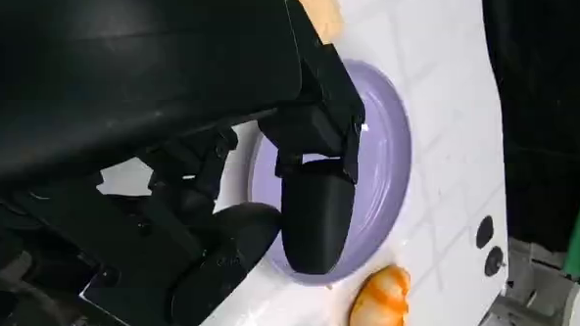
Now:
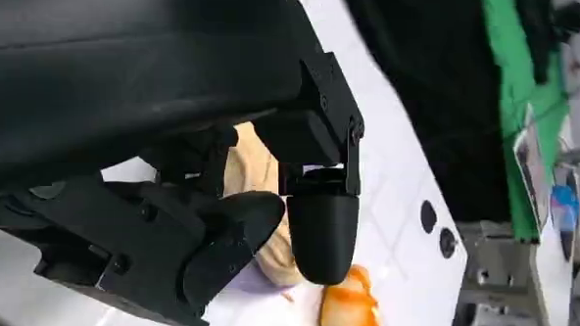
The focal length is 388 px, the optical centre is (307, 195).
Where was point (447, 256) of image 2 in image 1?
[488, 275]
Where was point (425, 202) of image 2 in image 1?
[487, 217]
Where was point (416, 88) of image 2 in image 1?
[518, 89]
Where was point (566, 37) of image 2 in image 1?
out of view
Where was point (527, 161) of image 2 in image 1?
out of view
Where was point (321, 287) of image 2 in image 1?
[361, 281]
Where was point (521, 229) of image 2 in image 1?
[573, 266]
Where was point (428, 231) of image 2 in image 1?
[480, 246]
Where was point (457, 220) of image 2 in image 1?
[507, 234]
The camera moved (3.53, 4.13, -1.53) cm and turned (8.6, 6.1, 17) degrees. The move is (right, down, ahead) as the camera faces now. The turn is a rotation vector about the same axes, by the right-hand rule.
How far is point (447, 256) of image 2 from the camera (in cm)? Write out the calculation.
Same point in image 1: (488, 275)
Lens distortion: small
With the camera's turn undone = (488, 275) rotated by (-8.6, -6.1, -17) degrees = (469, 281)
Parallax in y = 281 - 256 = 25 px
Pixels from centre = 281 - 195 = 86 px
Depth = (focal length · move down - pixels from centre · move ahead) / parallax = (388 · 4.13 - 86 · (-1.53)) / 25 = (1602.44 - (-131.58)) / 25 = 1734.02 / 25 = 69.4 cm
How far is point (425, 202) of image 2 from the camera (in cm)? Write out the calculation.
Same point in image 1: (487, 217)
Lens distortion: small
With the camera's turn undone = (487, 217) rotated by (-8.6, -6.1, -17) degrees = (448, 227)
Parallax in y = 227 - 202 = 25 px
Pixels from centre = 227 - 195 = 32 px
Depth = (focal length · move down - pixels from centre · move ahead) / parallax = (388 · 4.13 - 32 · (-1.53)) / 25 = (1602.44 - (-48.96)) / 25 = 1651.4 / 25 = 66.1 cm
